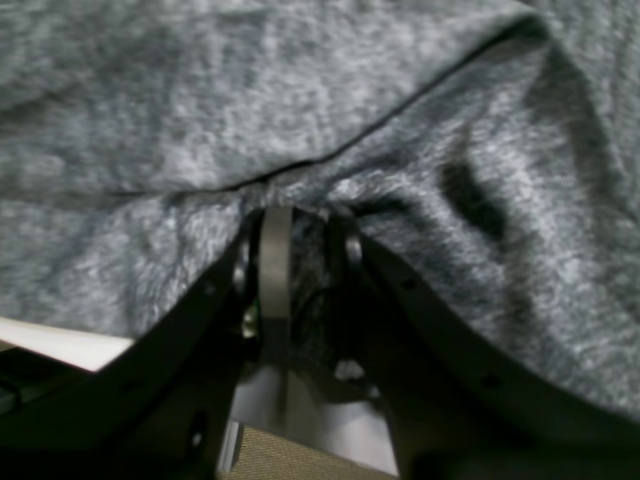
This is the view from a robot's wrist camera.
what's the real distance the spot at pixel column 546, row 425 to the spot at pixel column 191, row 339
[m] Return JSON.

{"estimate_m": 0.06}

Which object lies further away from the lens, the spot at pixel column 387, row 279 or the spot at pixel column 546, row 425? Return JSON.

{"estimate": "spot at pixel column 387, row 279"}

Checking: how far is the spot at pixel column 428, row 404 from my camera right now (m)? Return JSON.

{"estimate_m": 0.06}

